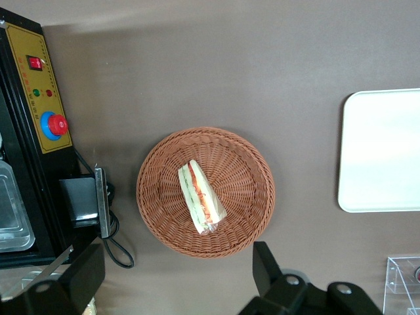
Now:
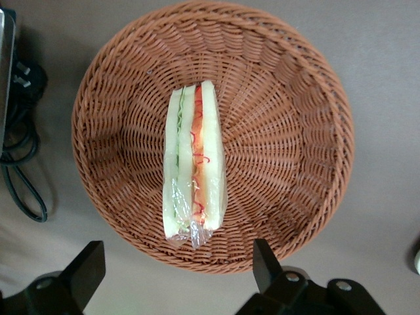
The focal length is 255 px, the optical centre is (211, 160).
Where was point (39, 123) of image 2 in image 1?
[116, 210]
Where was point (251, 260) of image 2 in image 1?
[249, 237]
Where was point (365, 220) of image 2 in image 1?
[302, 193]
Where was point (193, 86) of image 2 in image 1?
[187, 164]
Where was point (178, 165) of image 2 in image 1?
[193, 202]
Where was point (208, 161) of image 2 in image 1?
[204, 194]
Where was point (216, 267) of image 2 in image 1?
[234, 248]
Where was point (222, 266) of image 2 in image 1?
[236, 246]
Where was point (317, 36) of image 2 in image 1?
[232, 120]
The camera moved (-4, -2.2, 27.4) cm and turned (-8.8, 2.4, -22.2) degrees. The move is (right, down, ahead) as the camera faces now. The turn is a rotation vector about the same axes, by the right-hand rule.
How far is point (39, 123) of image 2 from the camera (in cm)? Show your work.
Match in image 1: (116, 210)
Lens distortion: small
Corrected for the turn = (116, 210) rotated by (8.8, -2.4, 22.2) degrees = (100, 130)
Disparity in x = 100 − 39 = 61 px
Pixels from centre = 100 − 211 = -111 px
Depth = (focal length × move right − pixels from centre × move ahead) / disparity = (255 × (-4) − (-111) × 27.4) / 61 = (-1020 − (-3041.4)) / 61 = 2021.4 / 61 = 33.1 cm
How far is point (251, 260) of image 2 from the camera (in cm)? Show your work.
Match in image 1: (249, 237)
Lens distortion: small
Corrected for the turn = (249, 237) rotated by (8.8, -2.4, 22.2) degrees = (214, 203)
Disparity in y = 203 − 260 = -57 px
Pixels from centre = 203 − 160 = 43 px
Depth = (focal length × move down − pixels from centre × move ahead) / disparity = (255 × (-2.2) − 43 × 27.4) / (-57) = (-561 − 1178.2) / (-57) = -1739.2 / (-57) = 30.5 cm
